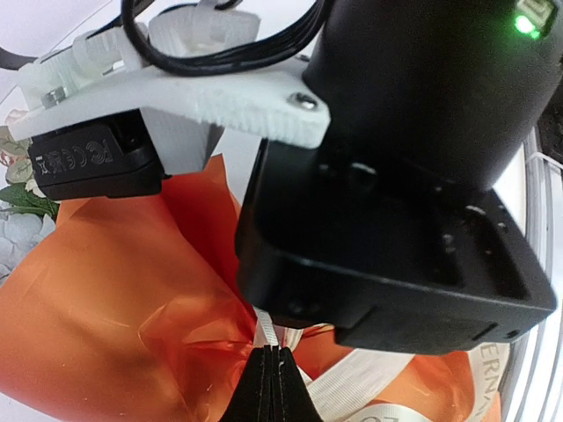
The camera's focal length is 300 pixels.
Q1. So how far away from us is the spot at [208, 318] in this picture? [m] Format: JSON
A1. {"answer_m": 0.116}

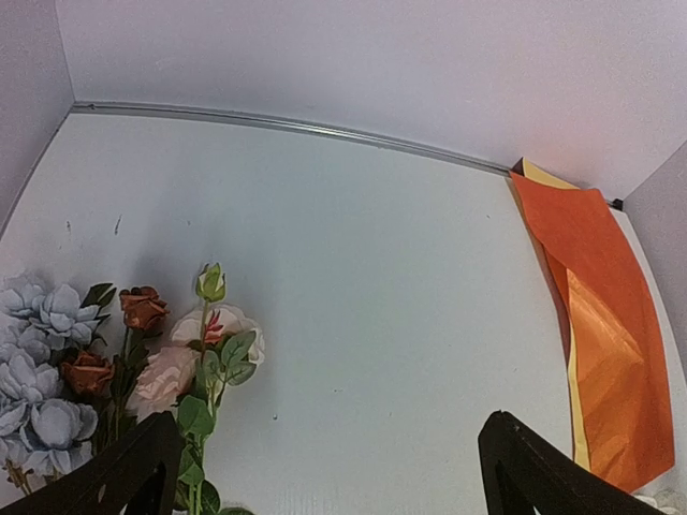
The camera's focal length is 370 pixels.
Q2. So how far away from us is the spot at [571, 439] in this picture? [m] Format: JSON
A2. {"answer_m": 0.349}

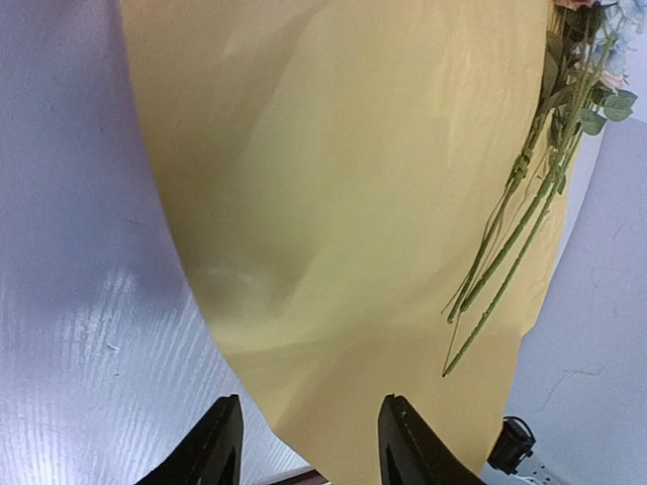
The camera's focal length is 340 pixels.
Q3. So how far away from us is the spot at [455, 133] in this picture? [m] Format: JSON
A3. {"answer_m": 0.176}

